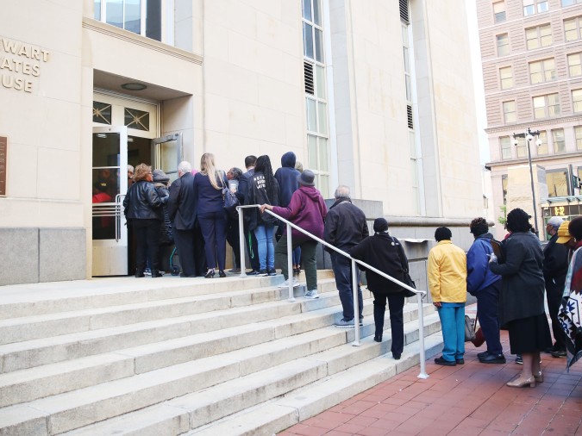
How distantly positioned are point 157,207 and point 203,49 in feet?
12.6

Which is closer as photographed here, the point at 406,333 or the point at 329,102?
the point at 406,333

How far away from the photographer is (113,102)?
30.4 ft

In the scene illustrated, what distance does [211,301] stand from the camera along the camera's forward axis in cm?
602

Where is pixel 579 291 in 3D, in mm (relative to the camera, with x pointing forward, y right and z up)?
(5010, 2944, -751)

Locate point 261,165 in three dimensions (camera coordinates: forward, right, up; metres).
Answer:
(7.74, -0.46, 0.83)

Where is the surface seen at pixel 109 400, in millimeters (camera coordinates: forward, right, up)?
(3830, -1388, -1398)

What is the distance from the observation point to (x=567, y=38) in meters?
50.9

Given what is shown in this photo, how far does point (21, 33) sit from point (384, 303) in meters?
6.40

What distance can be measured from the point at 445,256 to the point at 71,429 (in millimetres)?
4669

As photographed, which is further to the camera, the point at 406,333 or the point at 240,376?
the point at 406,333

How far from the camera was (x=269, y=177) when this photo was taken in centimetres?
778

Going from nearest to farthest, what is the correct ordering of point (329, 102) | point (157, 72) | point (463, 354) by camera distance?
point (463, 354) → point (157, 72) → point (329, 102)

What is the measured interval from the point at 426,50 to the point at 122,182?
13.0 m

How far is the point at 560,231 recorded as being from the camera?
6.42 metres

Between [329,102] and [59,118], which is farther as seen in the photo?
[329,102]

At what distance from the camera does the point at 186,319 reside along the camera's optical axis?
5469 millimetres

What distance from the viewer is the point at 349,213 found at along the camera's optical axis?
6855mm

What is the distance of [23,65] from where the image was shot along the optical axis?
7.21 metres

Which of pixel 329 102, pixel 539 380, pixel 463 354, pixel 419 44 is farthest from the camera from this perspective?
pixel 419 44

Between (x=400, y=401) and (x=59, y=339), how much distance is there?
3.35 metres

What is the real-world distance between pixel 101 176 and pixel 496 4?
190 feet

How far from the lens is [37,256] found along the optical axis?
7.04m
